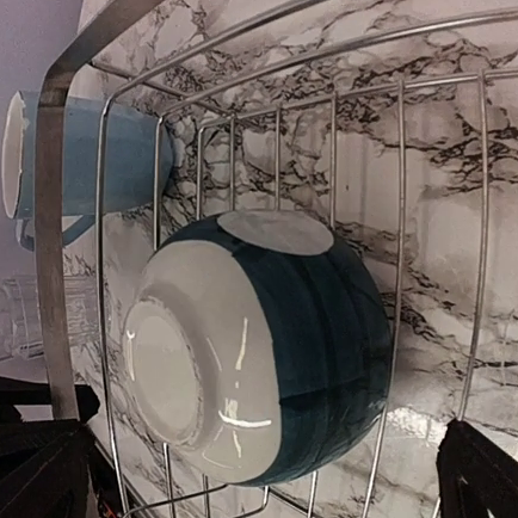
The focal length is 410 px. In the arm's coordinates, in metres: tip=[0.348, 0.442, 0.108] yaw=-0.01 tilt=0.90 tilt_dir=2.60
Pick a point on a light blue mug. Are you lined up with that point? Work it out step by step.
Light blue mug: at (87, 160)
Going straight down, the gripper lands at: (352, 411)
Offset right in the picture ≈ -0.174 m
Offset up in the picture ≈ 0.102 m
Picture right, in the arm's axes = (cos(yaw), sin(yaw)) = (cos(-0.01), sin(-0.01)) = (1.000, -0.010)
Picture up, in the arm's axes = (-sin(yaw), cos(yaw)) = (0.010, 1.000)
Move = offset right * picture right + offset up * picture up = -0.174 * (1.000, -0.010) + 0.102 * (0.010, 1.000) = (-0.173, 0.104) m
Goal = tip + move = (0.348, 0.442) + (-0.173, 0.104) = (0.175, 0.546) m
Distance to move = sqrt((-0.173)^2 + 0.104^2) = 0.202 m
Lined up (within 0.02 m)? 0.202 >= 0.02, so no
